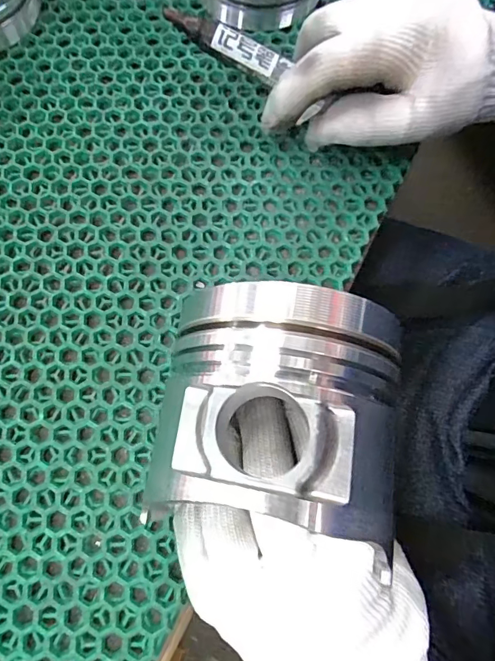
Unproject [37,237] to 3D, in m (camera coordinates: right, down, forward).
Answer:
(-0.125, -0.055, 0.227)

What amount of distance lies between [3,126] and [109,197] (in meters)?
0.086

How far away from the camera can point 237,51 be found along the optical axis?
231 millimetres

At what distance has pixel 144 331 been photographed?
0.726 ft

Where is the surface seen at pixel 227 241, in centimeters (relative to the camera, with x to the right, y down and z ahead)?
(-1.5, -5.3, 24.7)

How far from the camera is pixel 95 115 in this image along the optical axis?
254 mm

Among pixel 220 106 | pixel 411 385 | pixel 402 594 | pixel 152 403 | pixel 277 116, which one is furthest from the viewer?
pixel 411 385

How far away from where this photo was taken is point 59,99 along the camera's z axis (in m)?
0.254

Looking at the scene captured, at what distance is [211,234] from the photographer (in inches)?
9.67

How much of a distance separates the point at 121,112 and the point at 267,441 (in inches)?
8.75

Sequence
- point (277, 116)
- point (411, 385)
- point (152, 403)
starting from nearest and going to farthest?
point (152, 403) < point (277, 116) < point (411, 385)

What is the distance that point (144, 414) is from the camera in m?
0.214

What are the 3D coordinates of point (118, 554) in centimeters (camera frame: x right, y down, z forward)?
(-6.4, 10.8, 19.0)

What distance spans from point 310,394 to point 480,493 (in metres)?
0.201

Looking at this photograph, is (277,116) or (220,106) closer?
(277,116)

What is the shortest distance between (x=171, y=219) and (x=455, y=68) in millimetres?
159

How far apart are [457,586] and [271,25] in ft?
1.245

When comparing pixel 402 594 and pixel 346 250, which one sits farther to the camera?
pixel 346 250

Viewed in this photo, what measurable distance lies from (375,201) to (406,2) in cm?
9.6

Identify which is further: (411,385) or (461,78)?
(411,385)

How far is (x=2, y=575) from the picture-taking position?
0.180m

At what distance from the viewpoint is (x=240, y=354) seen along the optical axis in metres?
0.138

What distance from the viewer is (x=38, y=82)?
0.255 metres
